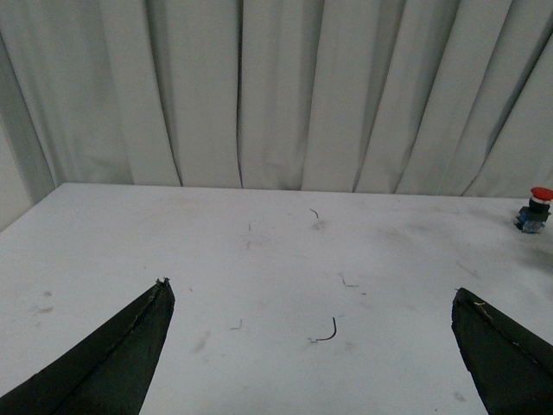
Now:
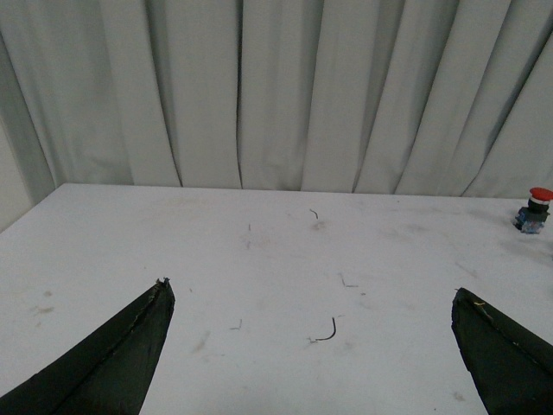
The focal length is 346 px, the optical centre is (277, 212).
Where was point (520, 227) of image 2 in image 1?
[521, 227]
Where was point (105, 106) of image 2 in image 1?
[105, 106]
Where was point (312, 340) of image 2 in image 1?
[312, 340]
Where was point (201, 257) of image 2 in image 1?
[201, 257]
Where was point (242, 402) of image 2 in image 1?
[242, 402]
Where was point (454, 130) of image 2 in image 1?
[454, 130]
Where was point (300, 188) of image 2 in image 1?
[300, 188]
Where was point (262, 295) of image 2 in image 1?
[262, 295]
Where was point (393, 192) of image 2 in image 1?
[394, 191]
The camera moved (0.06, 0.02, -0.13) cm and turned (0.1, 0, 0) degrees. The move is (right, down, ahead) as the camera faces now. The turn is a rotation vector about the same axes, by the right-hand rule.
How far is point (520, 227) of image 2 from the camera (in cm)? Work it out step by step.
In image 1: (521, 227)
Lens distortion: small
Without the rotation = (521, 227) rotated by (-0.1, 0, 0) degrees = (521, 228)
Disparity in x = 521 - 520 = 1 px, too small to triangulate
Estimated depth ≈ 61.0 cm
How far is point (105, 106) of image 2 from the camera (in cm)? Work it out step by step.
In image 1: (105, 106)
Lens distortion: small
Without the rotation = (105, 106) rotated by (-0.1, 0, 0) degrees = (105, 107)
Disparity in y = 107 - 106 = 1 px, too small to triangulate
Estimated depth ≈ 60.7 cm
